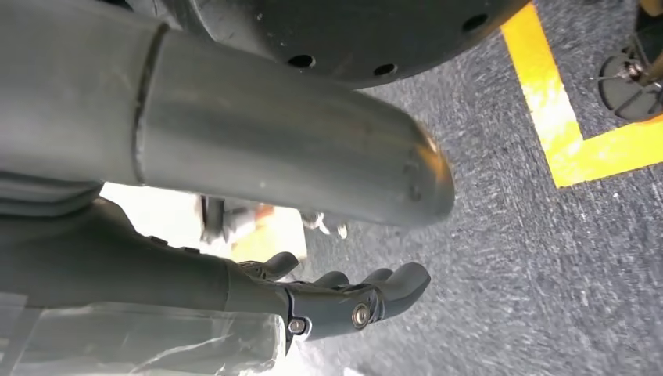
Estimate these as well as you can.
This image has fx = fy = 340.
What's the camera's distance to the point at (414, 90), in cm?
58.2 centimeters
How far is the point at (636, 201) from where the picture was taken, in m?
0.352 meters
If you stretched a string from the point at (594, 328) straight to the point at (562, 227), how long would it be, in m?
0.123 meters
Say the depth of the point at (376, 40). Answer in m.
0.097 meters
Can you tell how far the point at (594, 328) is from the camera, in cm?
39.7 centimeters
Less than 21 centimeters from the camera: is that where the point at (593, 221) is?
nope
